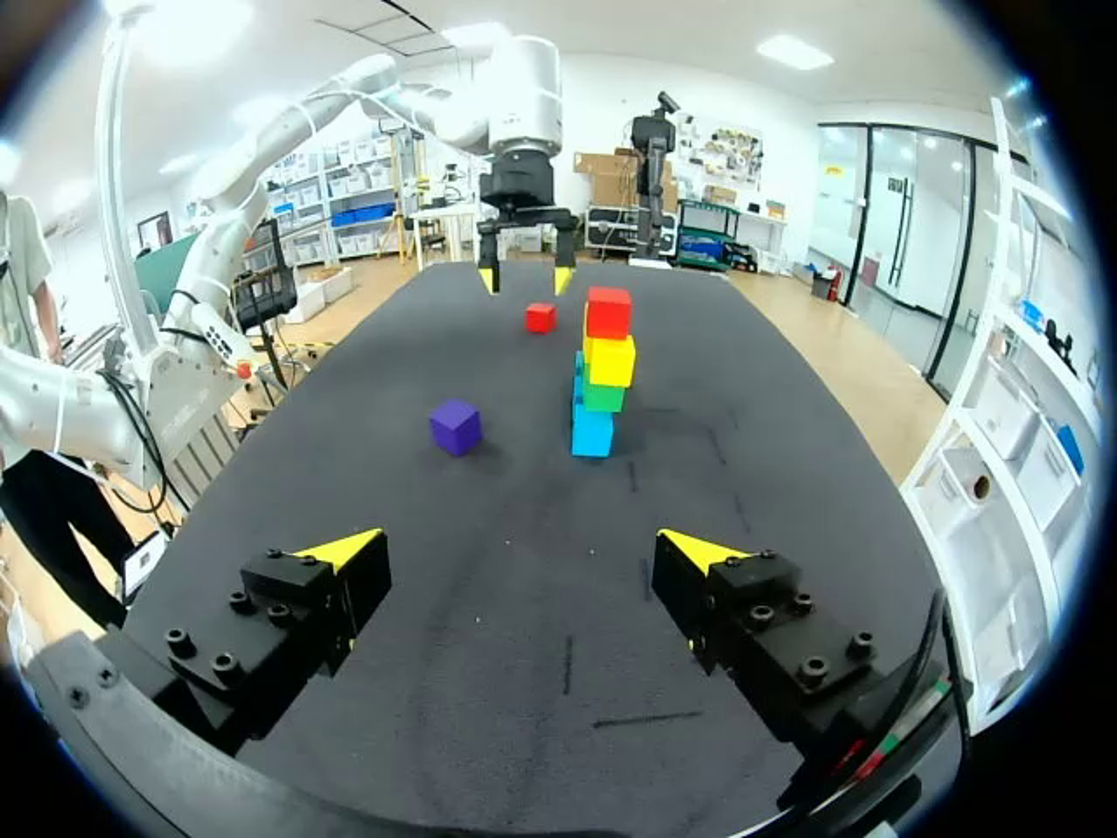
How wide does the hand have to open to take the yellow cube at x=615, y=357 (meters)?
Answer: 0.034m
